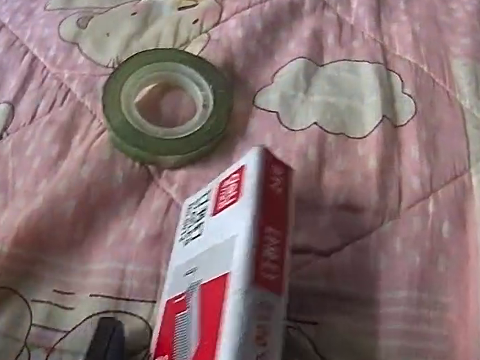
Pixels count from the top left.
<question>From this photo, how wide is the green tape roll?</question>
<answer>It's about 48 mm across.</answer>
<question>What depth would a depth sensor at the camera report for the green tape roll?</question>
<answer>About 151 mm from the camera.</answer>
